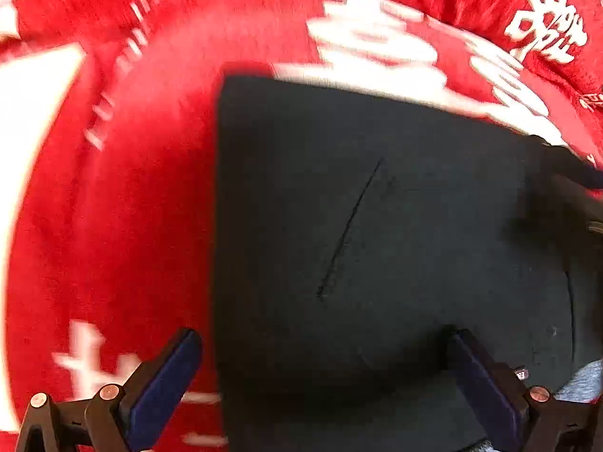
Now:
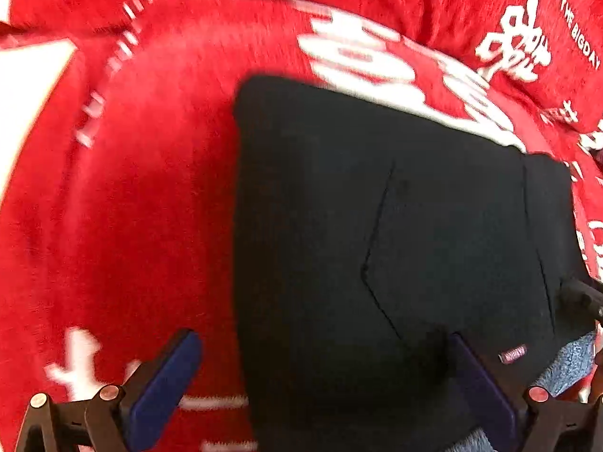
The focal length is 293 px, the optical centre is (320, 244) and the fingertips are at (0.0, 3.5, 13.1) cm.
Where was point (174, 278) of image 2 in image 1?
[177, 276]
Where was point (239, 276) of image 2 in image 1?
[218, 281]
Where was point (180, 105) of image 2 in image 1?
[185, 103]
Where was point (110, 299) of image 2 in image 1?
[117, 295]
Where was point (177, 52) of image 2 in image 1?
[183, 47]
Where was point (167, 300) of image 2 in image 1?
[171, 298]
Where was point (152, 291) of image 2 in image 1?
[156, 289]
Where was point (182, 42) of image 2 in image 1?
[189, 37]
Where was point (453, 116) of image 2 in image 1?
[478, 101]
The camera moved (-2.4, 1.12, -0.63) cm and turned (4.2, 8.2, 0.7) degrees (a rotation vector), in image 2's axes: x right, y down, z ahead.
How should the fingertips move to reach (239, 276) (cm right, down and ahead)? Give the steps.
Same point in image 1: (218, 281)
Lens distortion: small
Corrected for the turn = (218, 281) rotated by (-4.2, -8.2, -0.7) degrees = (167, 308)
Shift in x = 167 - 239 = -72 px
Pixels from centre = 167 - 320 = -153 px
Depth = (focal length × move right - pixels from centre × move ahead) / shift = (293 × (-2.4) - (-153) × (-0.63)) / (-72) = (-703.2 - 96.39) / (-72) = -799.59 / (-72) = 11.1 cm
Right of the camera = (x - centre x) × depth / focal length = (239 - 320) × 11.1 / 293 = -3.1 cm
Down from the camera = (y - centre y) × depth / focal length = (276 - 244) × 11.1 / 293 = 1.2 cm
From the fingertips = (right, down, depth) - fingertips = (-3.1, 1.2, 11.1) - (0.0, 3.5, 13.1) = (-3.1, -2.3, -2.0) cm
Between the fingers? no
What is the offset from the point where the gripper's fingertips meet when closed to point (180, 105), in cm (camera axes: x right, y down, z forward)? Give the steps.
Same point in image 1: (185, 103)
Lens distortion: noticeable, but triangulation still works here
Corrected for the turn = (185, 103) rotated by (-4.2, -8.2, -0.7) degrees = (134, 121)
Shift in x = 134 - 180 = -46 px
Pixels from centre = 134 - 320 = -186 px
Depth = (focal length × move right - pixels from centre × move ahead) / shift = (293 × (-2.4) - (-186) × (-0.63)) / (-46) = (-703.2 - 117.18) / (-46) = -820.38 / (-46) = 17.8 cm
Right of the camera ≈ -10.2 cm
Down from the camera ≈ -10.1 cm
From the fingertips = (right, down, depth) - fingertips = (-10.2, -10.1, 17.8) - (0.0, 3.5, 13.1) = (-10.2, -13.6, 4.7) cm
Between the fingers? no
